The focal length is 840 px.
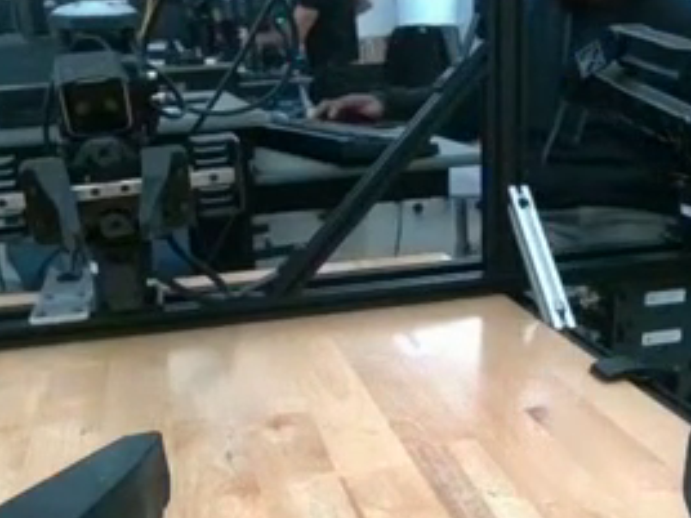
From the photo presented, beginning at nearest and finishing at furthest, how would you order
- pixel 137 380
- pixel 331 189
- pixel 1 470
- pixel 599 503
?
pixel 599 503 < pixel 1 470 < pixel 137 380 < pixel 331 189

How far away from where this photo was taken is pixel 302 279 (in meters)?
0.79

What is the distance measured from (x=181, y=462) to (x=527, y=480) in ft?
0.70

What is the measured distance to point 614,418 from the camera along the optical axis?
0.55 metres

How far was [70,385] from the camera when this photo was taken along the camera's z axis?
651 mm

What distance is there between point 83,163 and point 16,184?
0.05 m

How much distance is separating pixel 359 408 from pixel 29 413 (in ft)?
0.79

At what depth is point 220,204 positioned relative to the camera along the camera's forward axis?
61.5 centimetres

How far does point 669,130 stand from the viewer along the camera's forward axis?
86.0 cm

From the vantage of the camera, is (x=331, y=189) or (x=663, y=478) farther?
(x=331, y=189)

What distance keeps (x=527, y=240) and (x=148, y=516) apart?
71.4 cm

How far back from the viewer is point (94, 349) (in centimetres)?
72.9

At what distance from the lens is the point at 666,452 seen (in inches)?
19.83

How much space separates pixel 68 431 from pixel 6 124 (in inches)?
28.80

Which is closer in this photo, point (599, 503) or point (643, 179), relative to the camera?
point (599, 503)

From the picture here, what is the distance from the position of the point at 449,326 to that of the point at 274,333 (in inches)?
6.17

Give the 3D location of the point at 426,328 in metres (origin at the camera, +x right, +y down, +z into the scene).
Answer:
(0.072, 0.063, 0.741)

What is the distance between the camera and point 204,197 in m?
0.61

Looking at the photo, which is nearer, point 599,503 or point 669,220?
point 599,503

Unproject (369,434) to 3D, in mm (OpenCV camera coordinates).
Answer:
(16, 116, 547)

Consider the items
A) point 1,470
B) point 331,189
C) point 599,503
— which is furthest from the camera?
point 331,189

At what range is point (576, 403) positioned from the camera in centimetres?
57.6

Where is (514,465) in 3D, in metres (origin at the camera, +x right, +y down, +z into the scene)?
(0.103, 0.125, 0.498)
